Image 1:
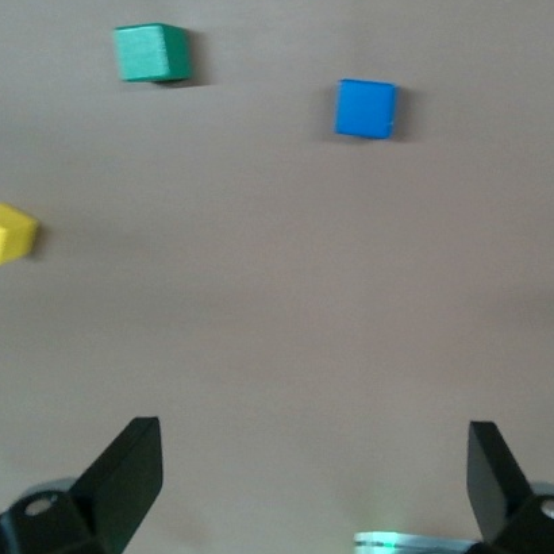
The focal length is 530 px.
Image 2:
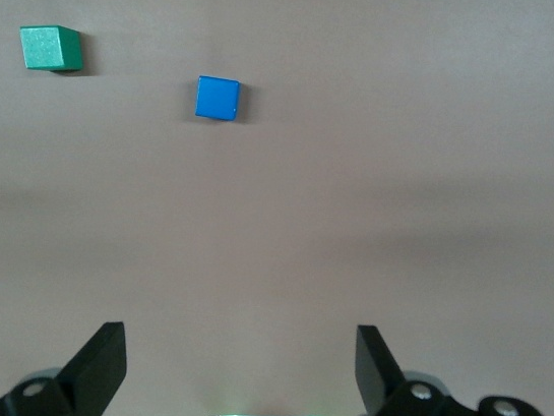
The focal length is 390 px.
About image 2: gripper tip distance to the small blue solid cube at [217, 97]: 38 cm
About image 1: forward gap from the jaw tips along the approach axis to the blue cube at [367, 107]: 34 cm
